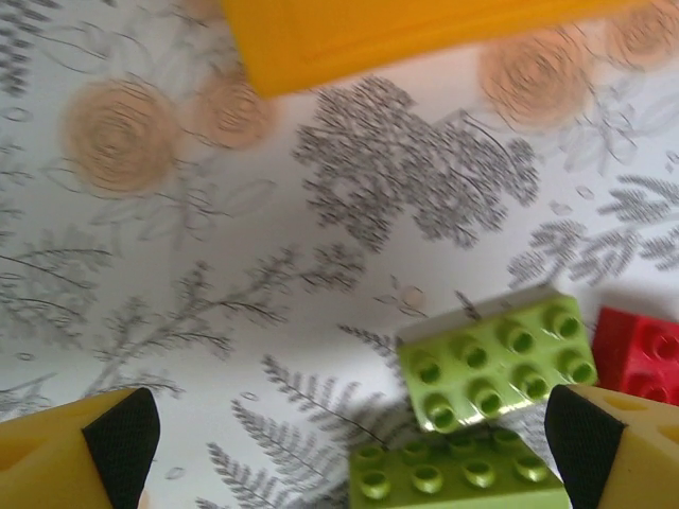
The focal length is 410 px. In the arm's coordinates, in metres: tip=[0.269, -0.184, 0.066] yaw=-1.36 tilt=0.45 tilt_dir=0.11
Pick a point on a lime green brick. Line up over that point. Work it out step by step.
Lime green brick: pixel (480, 371)
Spot straight below the gripper: (342, 351)
Offset right in the image ≈ 0.046 m
Offset up in the image ≈ -0.006 m
Image right, in the arm's axes = (cos(yaw), sin(yaw)) = (cos(-1.36), sin(-1.36)) = (0.209, -0.978)
Image up, in the arm's axes = (-sin(yaw), cos(yaw)) = (0.978, 0.209)
Move = offset right × image right + offset up × image up = 0.046 × (0.209, -0.978) + (-0.006) × (0.978, 0.209) = (0.004, -0.046) m
Target = tip + move = (0.269, -0.184) + (0.004, -0.046) = (0.273, -0.230) m
Length of the move = √(0.004² + (-0.046)²) = 0.046 m
Lined up before moving (within 0.02 m)? 0.046 ≥ 0.02, so no
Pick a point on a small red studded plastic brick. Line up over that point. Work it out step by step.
Small red studded plastic brick: pixel (634, 347)
Spot straight below the gripper: (342, 351)
Offset right in the image ≈ 0.093 m
Offset up in the image ≈ 0.004 m
Image right, in the arm's axes = (cos(yaw), sin(yaw)) = (cos(-1.36), sin(-1.36)) = (0.209, -0.978)
Image up, in the arm's axes = (-sin(yaw), cos(yaw)) = (0.978, 0.209)
Move = offset right × image right + offset up × image up = 0.093 × (0.209, -0.978) + 0.004 × (0.978, 0.209) = (0.023, -0.090) m
Target = tip + move = (0.269, -0.184) + (0.023, -0.090) = (0.292, -0.274) m
Length of the move = √(0.023² + (-0.090)²) = 0.093 m
Lined up before moving (within 0.02 m)? 0.093 ≥ 0.02, so no
